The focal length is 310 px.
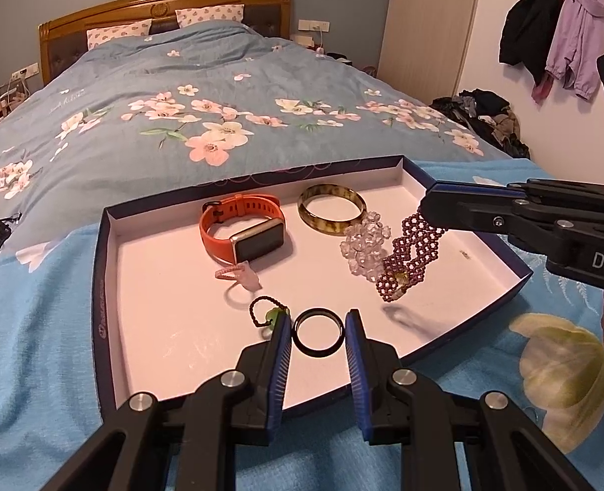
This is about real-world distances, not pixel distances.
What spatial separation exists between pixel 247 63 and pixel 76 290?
1182 millimetres

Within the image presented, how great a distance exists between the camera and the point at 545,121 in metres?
1.132

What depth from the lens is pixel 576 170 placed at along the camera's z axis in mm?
1039

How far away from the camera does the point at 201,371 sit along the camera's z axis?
159 mm

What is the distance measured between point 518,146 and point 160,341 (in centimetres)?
176.2

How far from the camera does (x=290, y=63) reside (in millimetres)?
1162

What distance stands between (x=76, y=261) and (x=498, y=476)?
0.280 metres

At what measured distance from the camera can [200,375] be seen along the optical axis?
0.513ft

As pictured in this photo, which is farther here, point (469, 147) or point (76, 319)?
point (469, 147)

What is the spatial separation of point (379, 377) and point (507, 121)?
1756 mm

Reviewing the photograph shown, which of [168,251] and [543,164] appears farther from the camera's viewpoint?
[543,164]

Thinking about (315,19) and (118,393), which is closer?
(118,393)

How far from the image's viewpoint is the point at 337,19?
1903 mm

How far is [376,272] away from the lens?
218mm

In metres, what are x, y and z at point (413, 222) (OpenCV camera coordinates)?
(0.061, -0.013, 0.161)

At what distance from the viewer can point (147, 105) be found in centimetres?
56.0

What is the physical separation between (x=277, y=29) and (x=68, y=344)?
87.50 inches

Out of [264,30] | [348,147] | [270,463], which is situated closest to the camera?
[270,463]

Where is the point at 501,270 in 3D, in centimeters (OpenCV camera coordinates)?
(16.9, 2.2, 22.1)

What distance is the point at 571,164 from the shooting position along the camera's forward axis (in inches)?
41.57

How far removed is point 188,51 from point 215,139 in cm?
120.6

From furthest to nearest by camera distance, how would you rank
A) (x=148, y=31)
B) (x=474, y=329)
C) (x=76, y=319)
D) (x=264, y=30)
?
(x=264, y=30) > (x=148, y=31) > (x=474, y=329) > (x=76, y=319)

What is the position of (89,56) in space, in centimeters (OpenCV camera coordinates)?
(-122.4, -105.3, 116.8)
